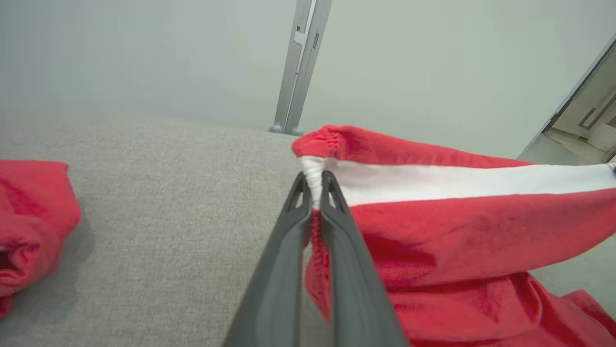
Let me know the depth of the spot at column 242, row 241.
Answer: Roughly 0.195 m.
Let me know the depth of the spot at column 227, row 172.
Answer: Roughly 0.260 m.
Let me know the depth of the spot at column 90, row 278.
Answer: Roughly 0.145 m.
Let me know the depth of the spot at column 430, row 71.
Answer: Roughly 0.673 m.
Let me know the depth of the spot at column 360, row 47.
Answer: Roughly 0.603 m.
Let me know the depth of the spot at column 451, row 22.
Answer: Roughly 0.604 m.
